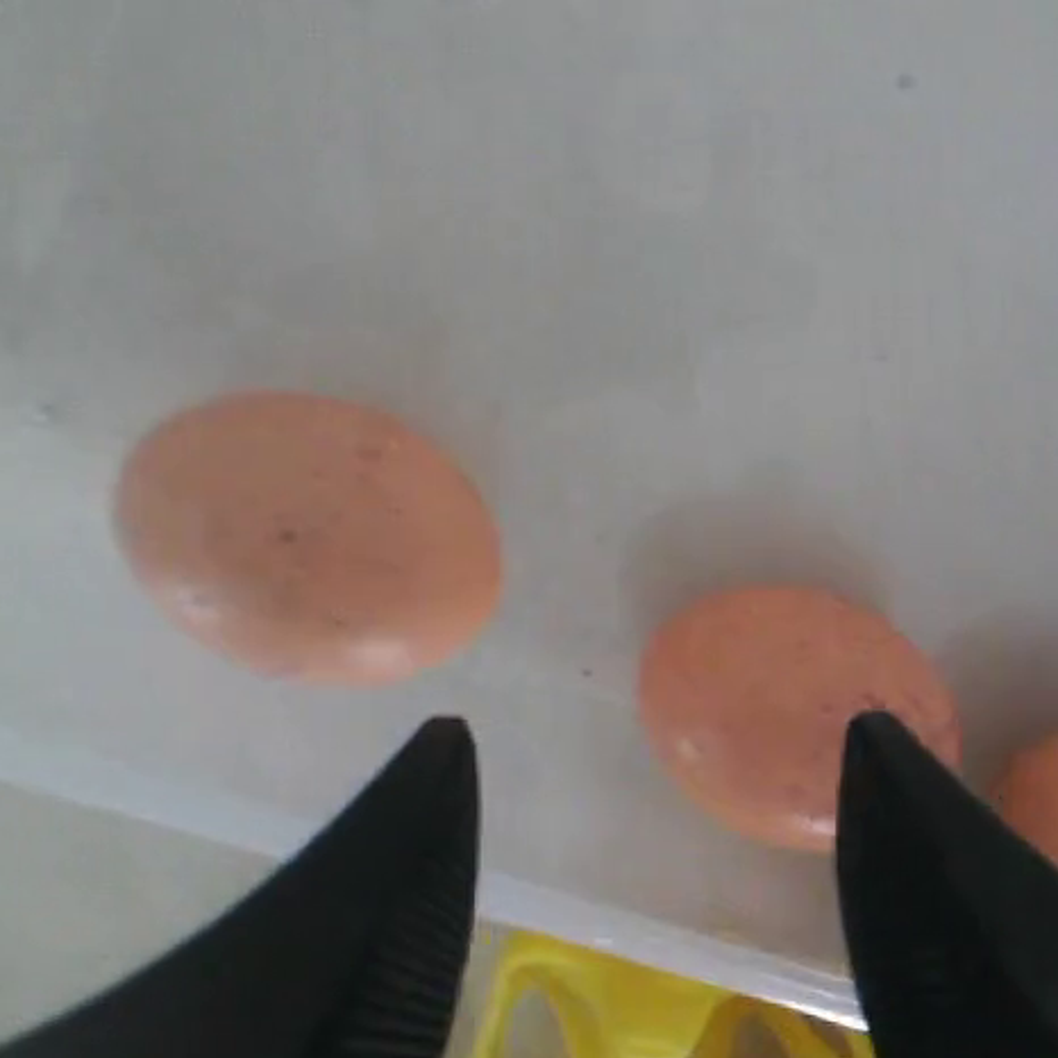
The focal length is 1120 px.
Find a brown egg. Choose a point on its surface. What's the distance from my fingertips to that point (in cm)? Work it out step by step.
Where the fingertips would meet: pixel (664, 796), depth ~ 12.0 cm
Brown egg: pixel (296, 527), depth ~ 15.6 cm
Ahead = object depth - fingertip depth = 15.6 - 12.0 = 3.6 cm
Right of the fingertips ~ -5.1 cm
Down from the fingertips ~ -2.8 cm
Straight-line distance = sqrt(ahead**2 + right**2 + down**2) = sqrt(3.6**2 + (-5.1)**2 + (-2.8)**2) = 6.8 cm
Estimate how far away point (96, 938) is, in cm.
21.8
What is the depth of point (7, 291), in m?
0.179
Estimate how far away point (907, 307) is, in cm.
19.8
